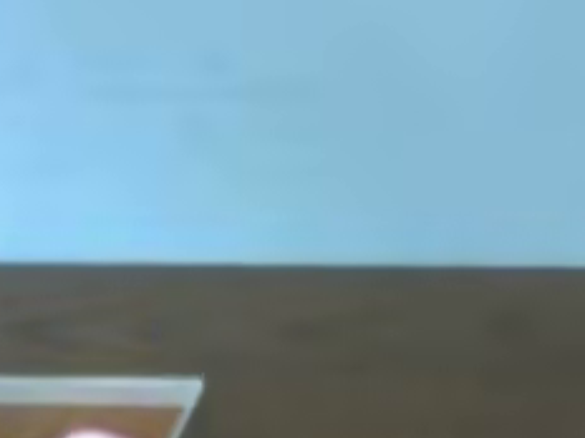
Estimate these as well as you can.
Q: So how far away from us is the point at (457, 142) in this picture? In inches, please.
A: 23.3 in.
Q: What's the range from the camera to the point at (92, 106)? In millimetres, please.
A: 644 mm.
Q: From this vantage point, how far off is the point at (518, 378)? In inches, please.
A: 19.1 in.
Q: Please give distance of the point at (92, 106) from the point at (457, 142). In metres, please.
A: 0.267 m.
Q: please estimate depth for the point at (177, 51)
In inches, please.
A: 24.1 in.
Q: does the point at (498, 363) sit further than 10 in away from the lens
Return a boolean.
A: True
